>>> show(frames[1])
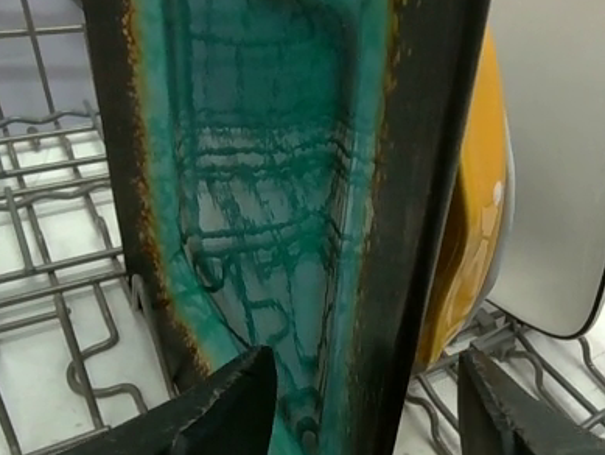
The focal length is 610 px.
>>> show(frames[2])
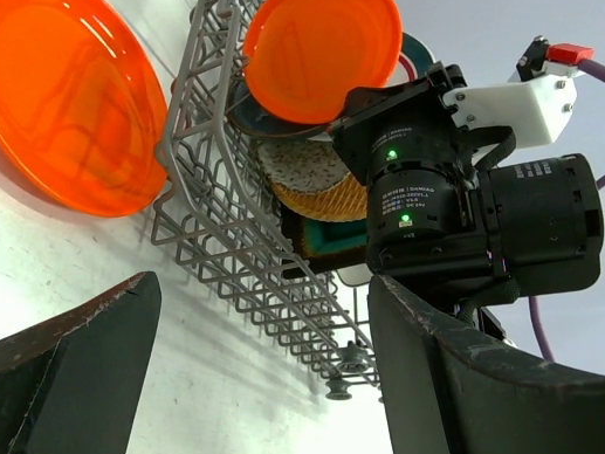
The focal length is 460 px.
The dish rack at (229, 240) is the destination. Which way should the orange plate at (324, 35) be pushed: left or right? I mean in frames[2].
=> left
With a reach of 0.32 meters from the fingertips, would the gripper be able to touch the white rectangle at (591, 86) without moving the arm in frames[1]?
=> Yes.
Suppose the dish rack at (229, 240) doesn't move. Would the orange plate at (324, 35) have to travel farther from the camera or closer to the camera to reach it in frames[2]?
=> closer
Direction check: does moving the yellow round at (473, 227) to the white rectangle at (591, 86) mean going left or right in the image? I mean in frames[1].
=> right
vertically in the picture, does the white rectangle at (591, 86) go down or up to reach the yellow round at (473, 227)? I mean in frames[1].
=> down
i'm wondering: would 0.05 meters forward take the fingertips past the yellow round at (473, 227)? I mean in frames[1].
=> Yes.
